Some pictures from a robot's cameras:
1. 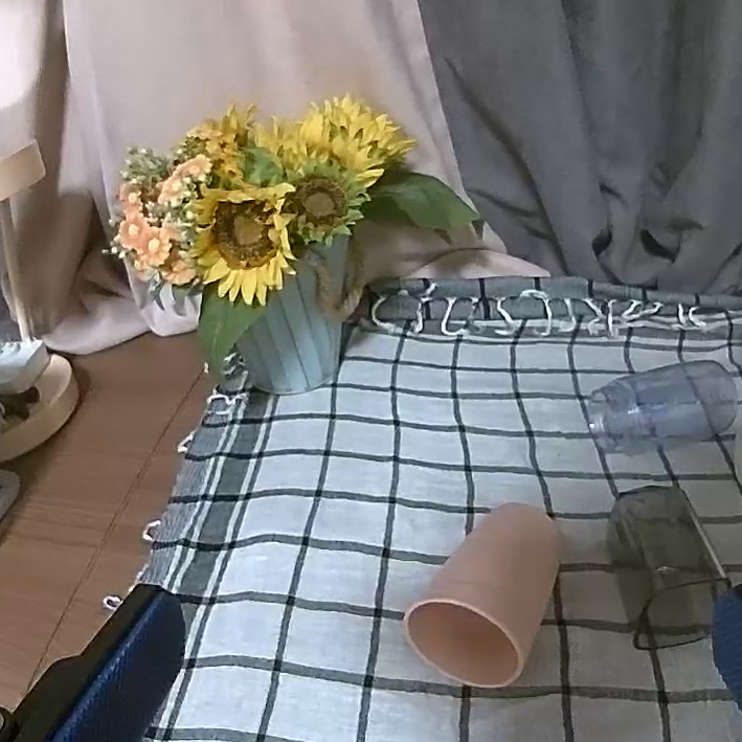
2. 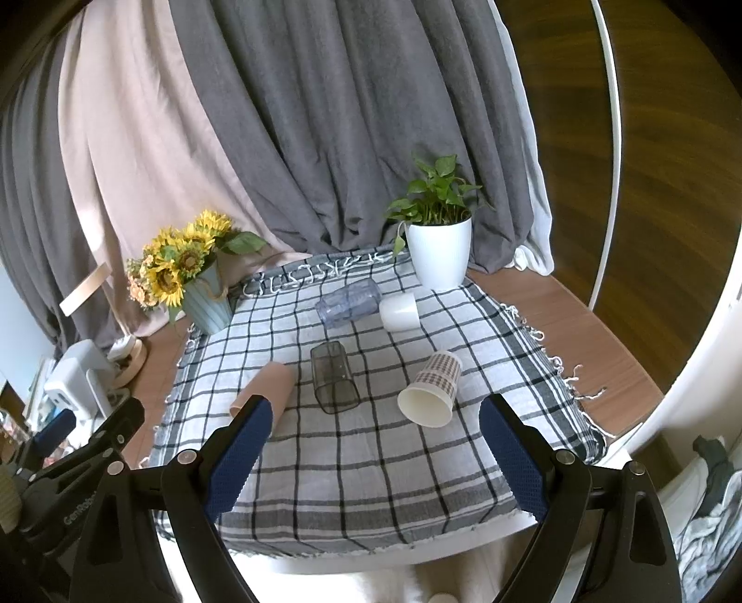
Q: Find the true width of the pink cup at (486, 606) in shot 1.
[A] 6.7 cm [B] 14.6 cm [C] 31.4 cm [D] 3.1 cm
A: A
